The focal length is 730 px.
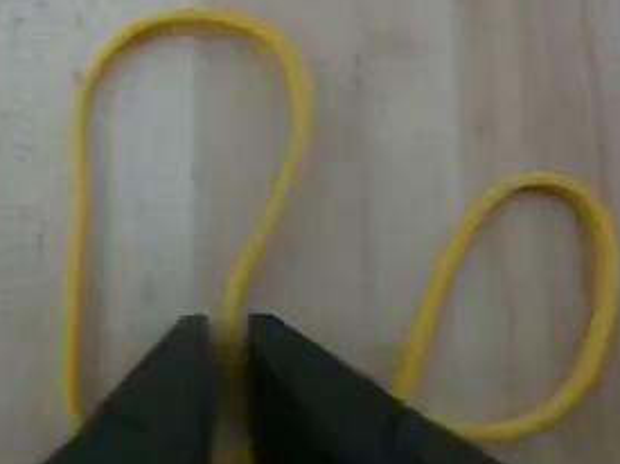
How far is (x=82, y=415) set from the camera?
102mm

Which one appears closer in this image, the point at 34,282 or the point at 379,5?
the point at 34,282

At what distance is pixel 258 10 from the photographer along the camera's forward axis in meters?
0.12

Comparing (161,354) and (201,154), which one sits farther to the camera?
(201,154)

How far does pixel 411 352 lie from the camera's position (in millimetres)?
118

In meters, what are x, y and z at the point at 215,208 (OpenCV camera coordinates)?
(-0.015, -0.004, 0.112)

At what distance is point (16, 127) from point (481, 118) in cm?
7.5

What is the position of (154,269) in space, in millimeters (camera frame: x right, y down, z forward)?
(-24, 6, 108)

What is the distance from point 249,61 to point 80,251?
0.133 ft

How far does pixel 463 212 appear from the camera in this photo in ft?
0.41

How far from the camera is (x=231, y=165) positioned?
0.11 meters

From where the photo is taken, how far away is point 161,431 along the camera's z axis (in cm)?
6.8

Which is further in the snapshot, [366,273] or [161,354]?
[366,273]

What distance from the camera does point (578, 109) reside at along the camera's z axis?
134 mm

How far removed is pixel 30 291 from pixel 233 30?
0.171ft

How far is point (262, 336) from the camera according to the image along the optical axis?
98 millimetres
